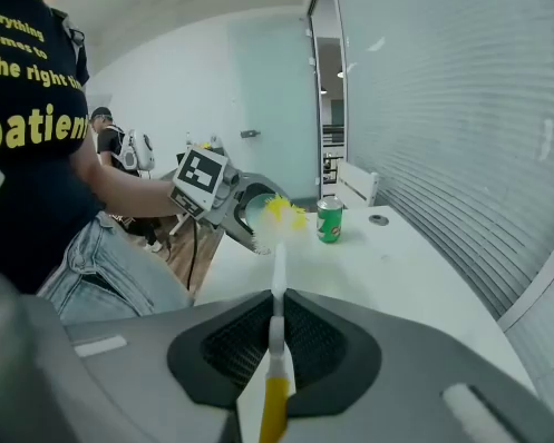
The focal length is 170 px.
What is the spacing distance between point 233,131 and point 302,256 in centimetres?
191.5

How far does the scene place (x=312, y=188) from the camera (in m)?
2.23

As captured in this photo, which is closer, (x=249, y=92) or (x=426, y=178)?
(x=426, y=178)

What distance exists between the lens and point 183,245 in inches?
76.19

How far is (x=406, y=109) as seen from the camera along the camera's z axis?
1.405 feet

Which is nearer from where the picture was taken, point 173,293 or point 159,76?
point 173,293

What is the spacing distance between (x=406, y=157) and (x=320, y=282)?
0.55 m

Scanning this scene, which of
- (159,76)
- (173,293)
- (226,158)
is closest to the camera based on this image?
(226,158)

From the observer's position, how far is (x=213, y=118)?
5.678 ft

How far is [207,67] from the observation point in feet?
4.62

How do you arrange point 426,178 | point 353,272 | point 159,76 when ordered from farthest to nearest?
point 159,76 > point 426,178 > point 353,272

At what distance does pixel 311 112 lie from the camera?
67.35 inches

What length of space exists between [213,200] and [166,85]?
7.965 ft

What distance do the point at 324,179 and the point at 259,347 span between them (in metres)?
2.53

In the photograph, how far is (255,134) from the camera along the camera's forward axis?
5.901 ft

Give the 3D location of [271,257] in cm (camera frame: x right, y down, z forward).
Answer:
(-1.4, 9.3, 42.7)

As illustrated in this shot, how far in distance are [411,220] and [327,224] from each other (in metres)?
0.40

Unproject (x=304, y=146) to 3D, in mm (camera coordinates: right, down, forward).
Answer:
(342, -922, 1922)

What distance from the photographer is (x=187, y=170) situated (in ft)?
0.69

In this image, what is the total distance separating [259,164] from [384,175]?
162.1 centimetres

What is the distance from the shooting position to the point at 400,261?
0.35 metres

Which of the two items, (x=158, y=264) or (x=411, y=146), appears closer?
(x=158, y=264)

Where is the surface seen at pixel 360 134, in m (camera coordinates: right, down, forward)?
(0.469, -0.484, 0.806)
